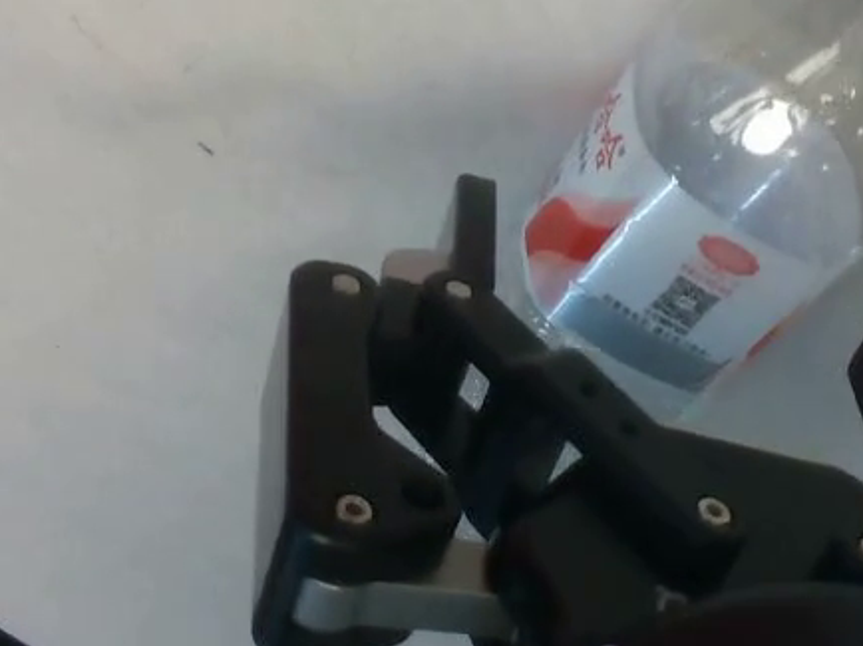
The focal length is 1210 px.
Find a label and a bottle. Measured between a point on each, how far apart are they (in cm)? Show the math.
Label: at (641, 271), depth ≈ 26.0 cm
Bottle: at (742, 163), depth ≈ 24.1 cm
Difference in the image plane ≈ 2.6 cm
Depth difference = 26.0 - 24.1 = 1.9 cm
Distance = √(difference in the image plane² + depth difference²) = √(2.6² + 1.9²) = 3.2 cm
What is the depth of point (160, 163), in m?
0.335
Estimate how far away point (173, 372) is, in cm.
39.9
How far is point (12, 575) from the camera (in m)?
0.507
